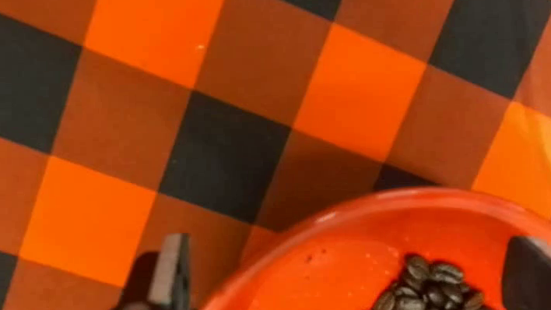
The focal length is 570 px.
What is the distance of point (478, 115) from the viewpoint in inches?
9.15

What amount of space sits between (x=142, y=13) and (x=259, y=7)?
0.041m

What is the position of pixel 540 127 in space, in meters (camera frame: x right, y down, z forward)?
(0.106, -0.011, 0.240)

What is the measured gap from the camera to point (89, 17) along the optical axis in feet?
0.633

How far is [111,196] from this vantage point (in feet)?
0.682

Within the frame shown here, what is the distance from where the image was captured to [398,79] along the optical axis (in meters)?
0.222

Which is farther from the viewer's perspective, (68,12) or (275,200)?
(275,200)

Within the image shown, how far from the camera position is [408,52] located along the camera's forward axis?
220mm

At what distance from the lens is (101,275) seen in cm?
21.4

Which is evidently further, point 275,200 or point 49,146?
point 275,200

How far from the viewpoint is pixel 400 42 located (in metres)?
0.219

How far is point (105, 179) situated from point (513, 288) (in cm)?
13.9

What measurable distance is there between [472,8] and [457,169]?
62 millimetres

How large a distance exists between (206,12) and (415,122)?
0.091 metres

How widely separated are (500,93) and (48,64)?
0.559 ft

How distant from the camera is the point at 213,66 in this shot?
0.675ft

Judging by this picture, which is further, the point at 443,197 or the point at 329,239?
the point at 329,239

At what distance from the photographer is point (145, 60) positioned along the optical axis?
200mm

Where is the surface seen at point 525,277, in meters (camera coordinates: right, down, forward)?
(0.065, 0.032, 0.153)

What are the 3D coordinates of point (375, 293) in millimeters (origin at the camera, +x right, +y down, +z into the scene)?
(41, 57, 234)
